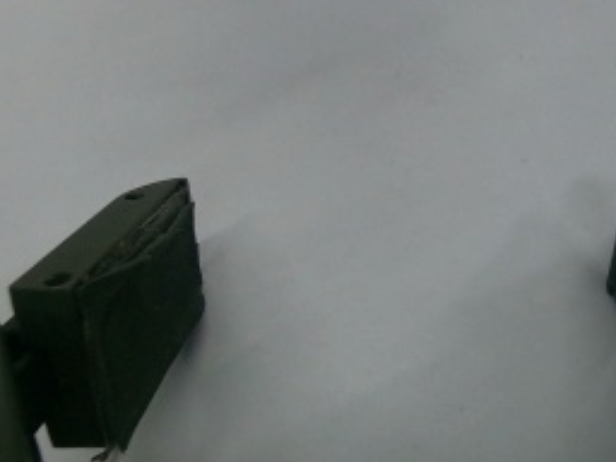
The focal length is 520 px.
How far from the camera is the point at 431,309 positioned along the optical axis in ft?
0.322

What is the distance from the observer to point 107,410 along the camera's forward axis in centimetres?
6.6

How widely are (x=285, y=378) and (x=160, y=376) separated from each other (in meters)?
0.024

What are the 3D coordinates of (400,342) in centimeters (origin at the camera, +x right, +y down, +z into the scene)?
(1.7, 2.1, 9.6)

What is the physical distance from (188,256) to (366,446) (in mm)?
44

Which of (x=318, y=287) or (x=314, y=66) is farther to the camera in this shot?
(x=314, y=66)

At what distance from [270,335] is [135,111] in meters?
0.062

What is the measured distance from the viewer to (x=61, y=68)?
13.2 centimetres

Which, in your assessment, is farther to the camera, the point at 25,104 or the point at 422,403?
the point at 25,104

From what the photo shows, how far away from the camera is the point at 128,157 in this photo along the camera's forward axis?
4.69 inches

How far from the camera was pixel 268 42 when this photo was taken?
0.129 m

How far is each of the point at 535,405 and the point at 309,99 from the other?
0.080 m

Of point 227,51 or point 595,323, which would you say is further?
point 227,51

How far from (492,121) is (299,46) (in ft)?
0.164

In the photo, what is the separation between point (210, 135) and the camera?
120 mm

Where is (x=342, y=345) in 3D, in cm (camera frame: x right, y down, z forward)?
(0.7, 2.1, 9.7)

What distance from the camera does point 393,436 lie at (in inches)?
3.54

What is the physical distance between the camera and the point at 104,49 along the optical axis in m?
0.133

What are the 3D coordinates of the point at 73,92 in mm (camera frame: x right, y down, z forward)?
(-54, -32, 128)

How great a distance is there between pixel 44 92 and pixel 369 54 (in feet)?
0.252

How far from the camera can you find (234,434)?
3.67 inches
